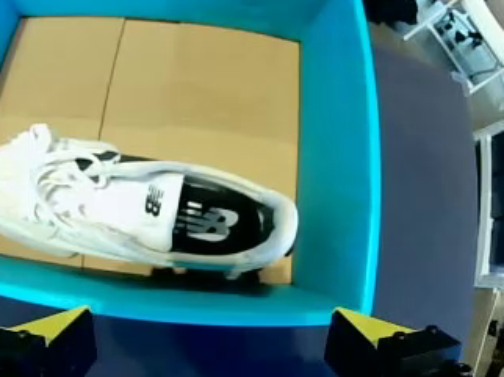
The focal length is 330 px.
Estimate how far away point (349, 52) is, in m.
0.24
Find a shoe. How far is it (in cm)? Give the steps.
Position in the image: (63, 196)
Endpoints: (119, 258), (145, 160)
Span in pixels = √((145 − 119)² + (258 − 160)²) = 101 px
True span ≈ 7.0 cm
Depth = focal length × true span / span in pixels = 330 × 7.0 / 101 = 22.9 cm
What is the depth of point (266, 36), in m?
0.36
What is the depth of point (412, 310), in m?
0.34
